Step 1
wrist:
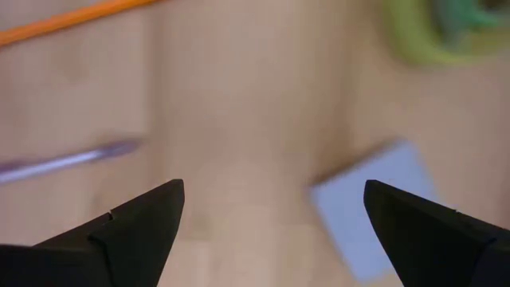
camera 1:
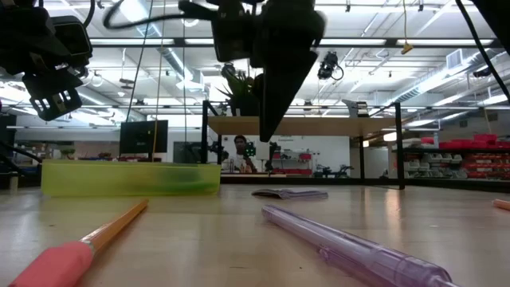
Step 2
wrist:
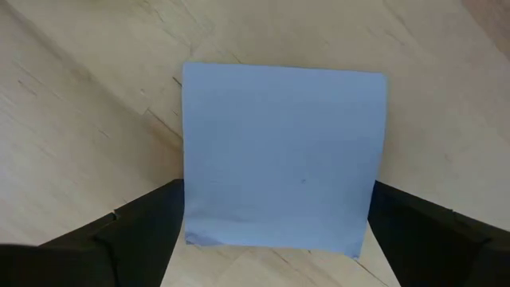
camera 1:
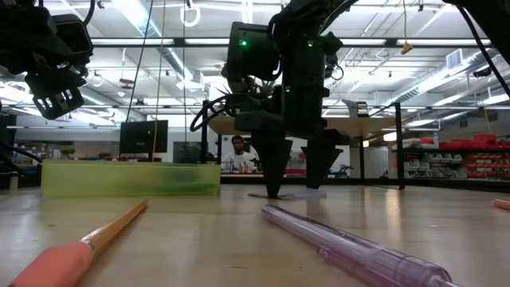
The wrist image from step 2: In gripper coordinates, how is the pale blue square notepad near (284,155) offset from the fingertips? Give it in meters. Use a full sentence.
Along the gripper's own axes, the pale blue square notepad near (284,155) is offset from the fingertips by 0.002 m right, 0.017 m up and 0.004 m back.
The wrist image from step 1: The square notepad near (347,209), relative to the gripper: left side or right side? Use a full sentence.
With the gripper as reference, the square notepad near (347,209) sits to the right.
